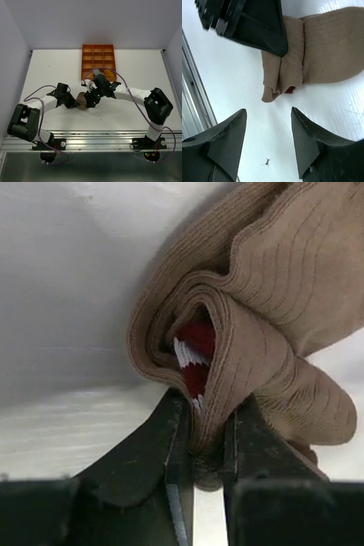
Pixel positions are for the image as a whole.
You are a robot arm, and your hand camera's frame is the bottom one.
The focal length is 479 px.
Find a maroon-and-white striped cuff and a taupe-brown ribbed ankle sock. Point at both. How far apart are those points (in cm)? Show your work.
Maroon-and-white striped cuff: at (193, 343), depth ≈ 12.2 cm
Taupe-brown ribbed ankle sock: at (351, 248), depth ≈ 13.5 cm
Gap across the image ≈ 5.1 cm
Depth gap = 13.5 − 12.2 = 1.3 cm
Distance = √(gap across the image² + depth gap²) = √(5.1² + 1.3²) = 5.3 cm
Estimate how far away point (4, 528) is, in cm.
3.2
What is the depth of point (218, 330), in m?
0.114
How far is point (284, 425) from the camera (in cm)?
15.3
